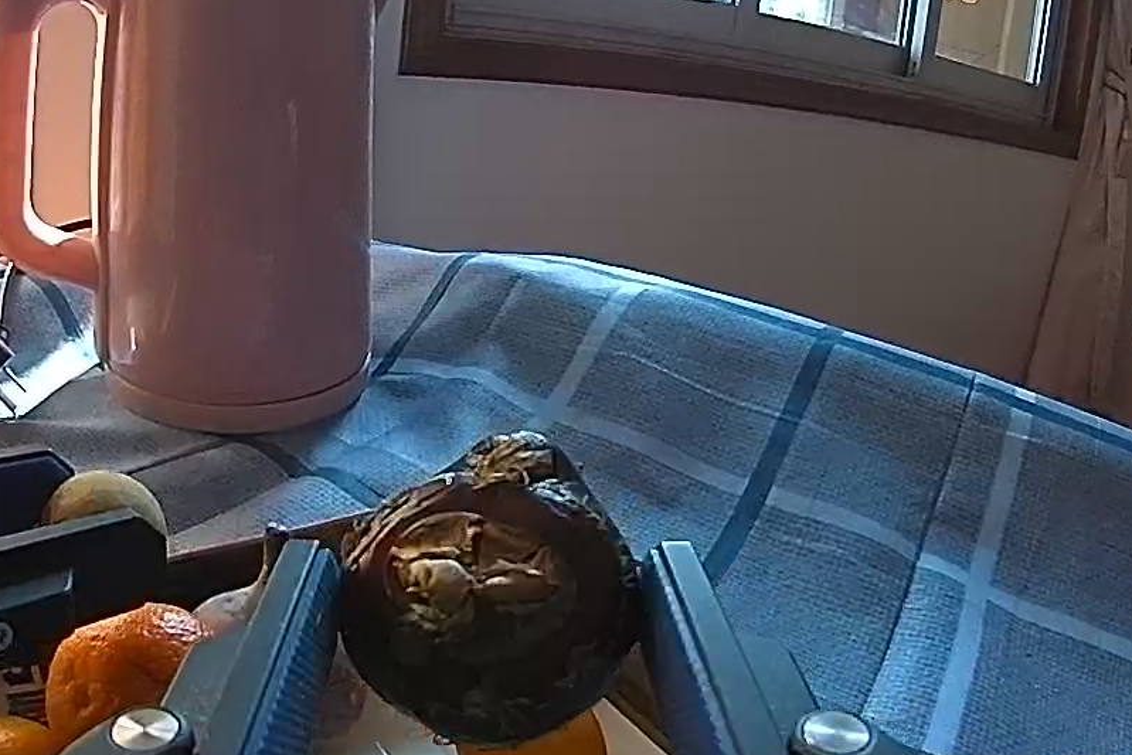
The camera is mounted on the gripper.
Given the pink kettle and the dark wrinkled fruit near column 490, row 587, the object that is smaller in reality is the dark wrinkled fruit.
With the dark wrinkled fruit near column 490, row 587 as reference, camera depth of the pink kettle: farther.
The vertical direction in the picture that takes the pink kettle to the dark wrinkled fruit near column 490, row 587 is down.
Toward the pink kettle, the cloth near column 979, row 567 must move in the image in this vertical direction: up.
The dark wrinkled fruit near column 490, row 587, as compared with the pink kettle, is found further to the right in the image.
The cloth near column 979, row 567, compared to the pink kettle, appears on the right side in the image.
the cloth near column 979, row 567 is the destination; in depth from the camera, the dark wrinkled fruit near column 490, row 587 goes farther
